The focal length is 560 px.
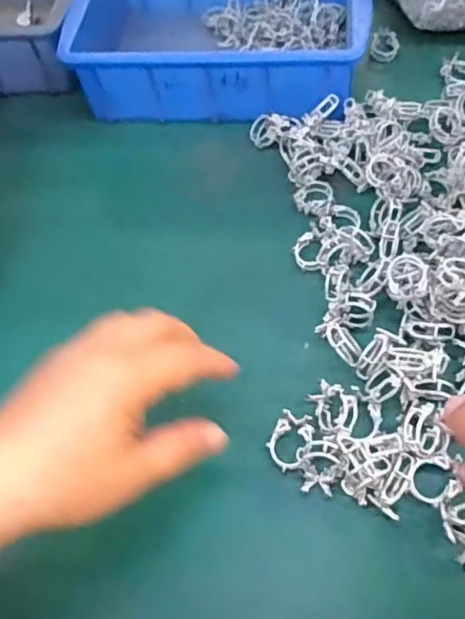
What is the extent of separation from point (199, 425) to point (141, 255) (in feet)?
0.589

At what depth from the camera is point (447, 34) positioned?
0.486 m

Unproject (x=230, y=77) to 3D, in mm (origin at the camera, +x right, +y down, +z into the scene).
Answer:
(-2, -183, 439)

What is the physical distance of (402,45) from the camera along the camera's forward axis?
494mm

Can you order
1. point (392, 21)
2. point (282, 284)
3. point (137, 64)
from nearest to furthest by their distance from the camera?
point (282, 284) → point (137, 64) → point (392, 21)

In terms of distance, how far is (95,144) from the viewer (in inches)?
19.41

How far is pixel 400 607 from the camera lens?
29.3 centimetres

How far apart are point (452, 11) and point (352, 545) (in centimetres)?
43.5

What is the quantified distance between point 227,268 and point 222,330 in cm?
5.0

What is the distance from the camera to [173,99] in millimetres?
464

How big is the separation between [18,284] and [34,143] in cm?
14.9

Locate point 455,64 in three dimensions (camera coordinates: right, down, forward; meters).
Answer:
(0.192, -0.211, 0.470)

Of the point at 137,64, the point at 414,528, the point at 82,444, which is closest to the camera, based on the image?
the point at 82,444

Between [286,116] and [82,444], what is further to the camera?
[286,116]

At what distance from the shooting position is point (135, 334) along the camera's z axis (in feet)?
0.888

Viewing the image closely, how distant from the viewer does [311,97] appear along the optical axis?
0.441 meters

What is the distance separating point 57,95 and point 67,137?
60 millimetres

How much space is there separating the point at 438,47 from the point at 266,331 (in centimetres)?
31.3

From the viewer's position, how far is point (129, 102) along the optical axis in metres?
0.470

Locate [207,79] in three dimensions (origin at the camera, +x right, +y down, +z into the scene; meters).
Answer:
(-0.020, -0.183, 0.442)

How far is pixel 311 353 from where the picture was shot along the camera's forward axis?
1.203 feet

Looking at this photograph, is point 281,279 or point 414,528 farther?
point 281,279

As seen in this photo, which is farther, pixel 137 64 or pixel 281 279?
pixel 137 64
